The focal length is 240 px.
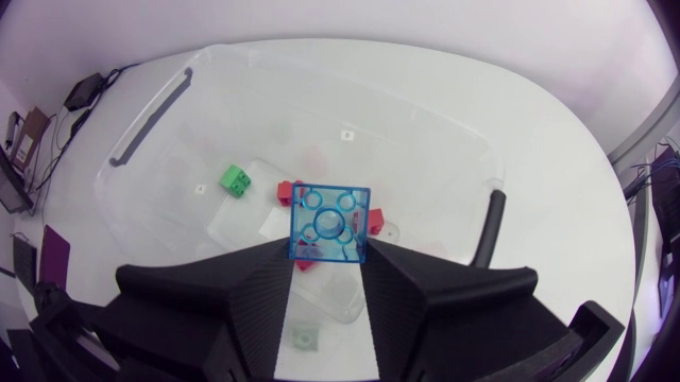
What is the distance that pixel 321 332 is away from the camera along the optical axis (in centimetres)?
23.9

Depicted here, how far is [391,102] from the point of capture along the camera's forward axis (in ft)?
1.241

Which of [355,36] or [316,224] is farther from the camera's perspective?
[355,36]

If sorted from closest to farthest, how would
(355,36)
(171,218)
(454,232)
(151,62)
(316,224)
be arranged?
(316,224), (454,232), (171,218), (355,36), (151,62)

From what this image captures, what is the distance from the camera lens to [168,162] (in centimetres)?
35.0

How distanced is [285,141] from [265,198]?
0.305 ft

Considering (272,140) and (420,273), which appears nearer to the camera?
(420,273)

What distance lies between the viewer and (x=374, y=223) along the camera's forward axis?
0.849 feet

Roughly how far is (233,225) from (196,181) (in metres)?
0.101

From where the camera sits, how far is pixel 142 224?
0.302 m

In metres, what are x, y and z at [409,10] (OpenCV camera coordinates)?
(0.162, -0.345, 0.386)

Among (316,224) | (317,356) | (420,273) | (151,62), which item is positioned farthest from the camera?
(151,62)

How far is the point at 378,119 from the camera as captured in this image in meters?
0.364

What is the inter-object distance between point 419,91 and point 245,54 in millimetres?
372

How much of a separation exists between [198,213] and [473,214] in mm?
387

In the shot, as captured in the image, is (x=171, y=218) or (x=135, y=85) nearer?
(x=171, y=218)

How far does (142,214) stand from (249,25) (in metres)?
0.459

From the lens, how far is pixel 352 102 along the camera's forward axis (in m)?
0.382

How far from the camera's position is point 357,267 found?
0.887 ft

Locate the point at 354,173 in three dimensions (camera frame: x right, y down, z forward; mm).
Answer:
(32, -7, 325)

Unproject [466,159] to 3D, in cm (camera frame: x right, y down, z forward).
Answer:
(20.8, -2.9, 32.6)

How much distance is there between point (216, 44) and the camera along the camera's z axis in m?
0.505

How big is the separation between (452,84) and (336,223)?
0.430 m
